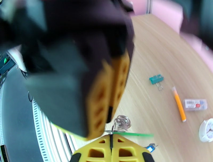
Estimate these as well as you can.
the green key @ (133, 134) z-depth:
31.2 centimeters.
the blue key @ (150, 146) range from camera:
28.0 centimeters.
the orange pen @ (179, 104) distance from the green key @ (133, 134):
19.0 centimeters.
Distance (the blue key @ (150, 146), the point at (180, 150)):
12.0 centimeters.
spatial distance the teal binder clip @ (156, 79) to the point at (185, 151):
29.1 centimeters.
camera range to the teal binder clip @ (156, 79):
38.5 centimeters.
